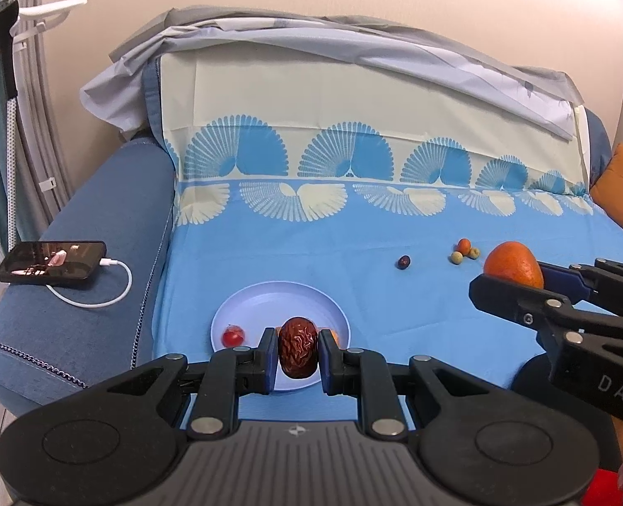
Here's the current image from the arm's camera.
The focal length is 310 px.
The z-distance from the camera to the lone fruit at x=404, y=261 is 58.7 centimetres.
Between the sofa sheet at x=350, y=237 and point x=514, y=276, the more distant from the lens is the sofa sheet at x=350, y=237.
Point x=406, y=135 appears at a camera distance of 80.5 centimetres.
Of the red date at x=297, y=351 and the phone at x=52, y=262, the more distant from the viewpoint is the phone.
Measured from the camera, the closer of point x=58, y=416 and the plate at x=242, y=312 is point x=58, y=416.
